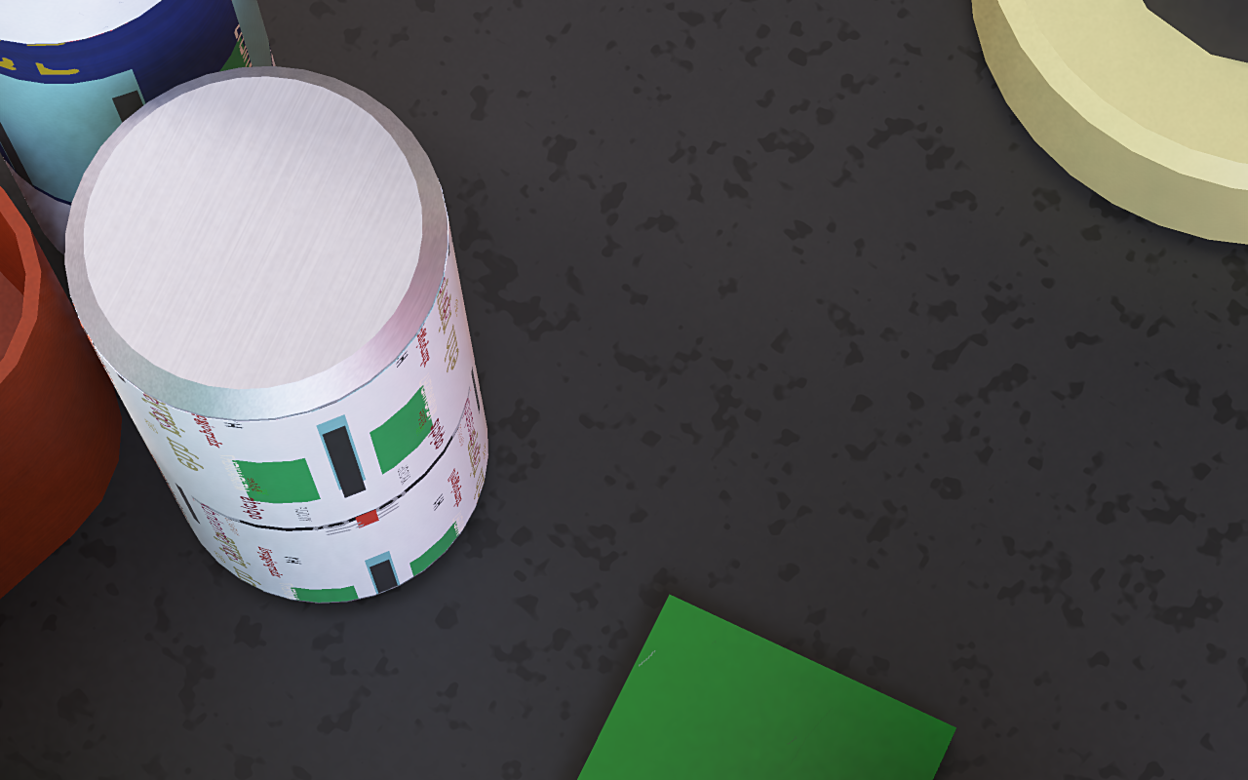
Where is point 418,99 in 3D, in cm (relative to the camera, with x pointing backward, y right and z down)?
(-62.5, -4.5, -6.4)

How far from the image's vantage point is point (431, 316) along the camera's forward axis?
0.484 metres

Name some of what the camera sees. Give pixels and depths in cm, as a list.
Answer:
- can (286, 328): 47.6 cm

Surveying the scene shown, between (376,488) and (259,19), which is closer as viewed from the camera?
(376,488)

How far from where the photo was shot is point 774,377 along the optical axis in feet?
1.973

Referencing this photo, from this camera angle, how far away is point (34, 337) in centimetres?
52.2

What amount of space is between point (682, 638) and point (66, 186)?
15.3cm

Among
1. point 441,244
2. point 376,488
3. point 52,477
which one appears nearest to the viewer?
point 441,244

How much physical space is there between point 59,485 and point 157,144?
0.352ft

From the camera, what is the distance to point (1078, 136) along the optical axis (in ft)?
1.954

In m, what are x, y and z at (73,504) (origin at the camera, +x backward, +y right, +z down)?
(-0.582, -0.113, 0.024)

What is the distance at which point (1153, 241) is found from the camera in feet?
2.004

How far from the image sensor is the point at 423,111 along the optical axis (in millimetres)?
624

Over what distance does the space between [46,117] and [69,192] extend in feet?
0.119

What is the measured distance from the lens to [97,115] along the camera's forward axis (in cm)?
53.1

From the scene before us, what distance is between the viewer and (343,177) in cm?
48.5

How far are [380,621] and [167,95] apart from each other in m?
0.138

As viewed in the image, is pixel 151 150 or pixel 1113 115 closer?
pixel 151 150
